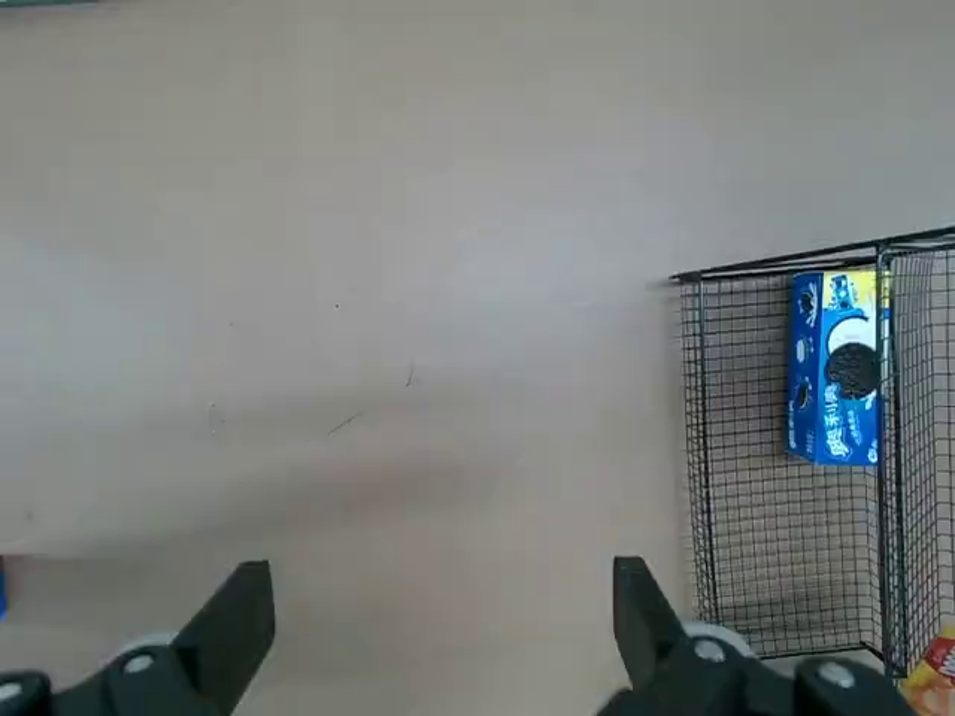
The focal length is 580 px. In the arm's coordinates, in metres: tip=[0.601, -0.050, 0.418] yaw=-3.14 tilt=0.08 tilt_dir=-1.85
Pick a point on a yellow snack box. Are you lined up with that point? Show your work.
Yellow snack box: at (930, 685)
Where the gripper would land: (463, 399)
Error right in the image: about 0.297 m
Error up in the image: about -0.163 m
Image right, in the arm's axes = (cos(yaw), sin(yaw)) = (cos(-3.14), sin(-3.14)) = (-1.000, -0.002)
Image up, in the arm's axes = (-sin(yaw), cos(yaw)) = (0.002, -1.000)
Move = error right * image right + error up * image up = 0.297 * (-1.000, -0.002) + (-0.163) * (0.002, -1.000) = (-0.297, 0.162) m
Goal = tip + move = (0.601, -0.050) + (-0.297, 0.162) = (0.304, 0.112) m
Length of the move = sqrt((-0.297)^2 + 0.162^2) = 0.338 m
Lined up (within 0.02 m)? 0.338 >= 0.02, so no
